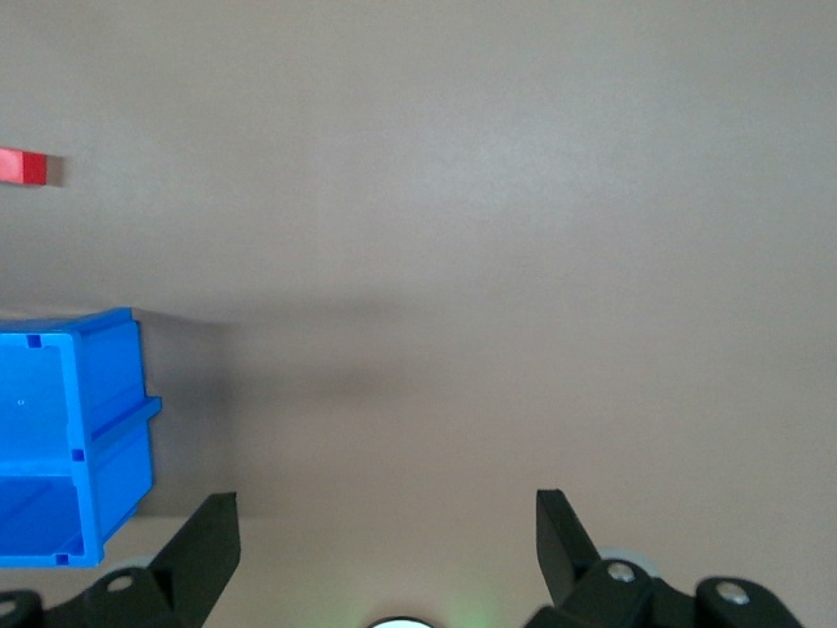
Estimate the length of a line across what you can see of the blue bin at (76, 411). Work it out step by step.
True size ~ 25.1 cm
Edge pixels: (80, 319), (80, 565)
Apparent size = 565 - 319 = 246 px
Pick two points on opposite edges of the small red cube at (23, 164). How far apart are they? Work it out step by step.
True size ~ 3.6 cm
Edge pixels: (23, 151), (23, 183)
Apparent size = 183 - 151 = 32 px
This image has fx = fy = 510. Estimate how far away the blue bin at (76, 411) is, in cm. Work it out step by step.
Distance from the camera = focal length * true size / apparent size = 510 * 25.1 / 246 = 52.0 cm
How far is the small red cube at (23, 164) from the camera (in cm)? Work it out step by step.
Distance from the camera = focal length * true size / apparent size = 510 * 3.6 / 32 = 57.4 cm
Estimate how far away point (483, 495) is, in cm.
66.5
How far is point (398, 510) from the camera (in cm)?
67.0
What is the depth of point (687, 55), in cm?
56.7
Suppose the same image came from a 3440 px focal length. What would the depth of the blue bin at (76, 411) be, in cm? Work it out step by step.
Distance from the camera = focal length * true size / apparent size = 3440 * 25.1 / 246 = 351.0 cm
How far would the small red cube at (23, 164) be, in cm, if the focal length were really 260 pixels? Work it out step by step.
Distance from the camera = focal length * true size / apparent size = 260 * 3.6 / 32 = 29.2 cm
